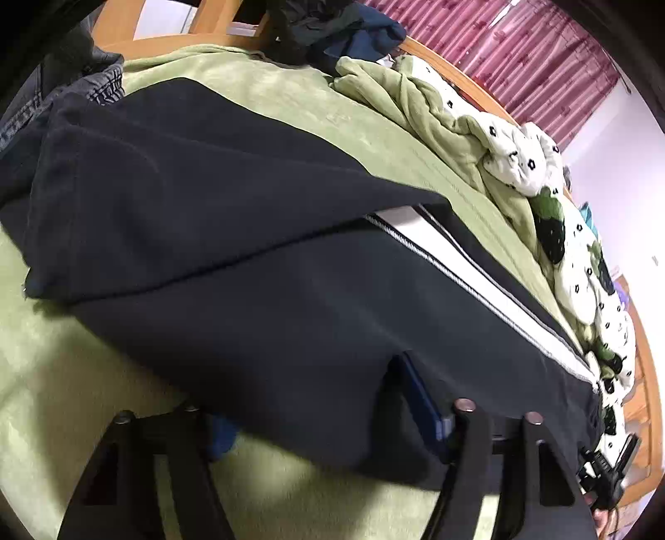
1. Check if pixel 275,213 is closer to camera than pixel 425,303.
yes
2. Check if pixel 378,405 is closer to camera than pixel 357,73.
yes
3. Check if pixel 253,212 is closer to camera than pixel 369,73.
yes
4. Depth reading at pixel 144,409? (in mm) Roughly is fine. Don't use digits.
seventy-three millimetres
5. Let me check the distance from pixel 253,212 to pixel 275,213. (in mm) Roughly is fine. Don't use digits.
twelve millimetres
6. What's the 3D distance pixel 357,73 to pixel 425,303? (in mm) Roughly is fine. Don't use digits.
five hundred sixty-four millimetres
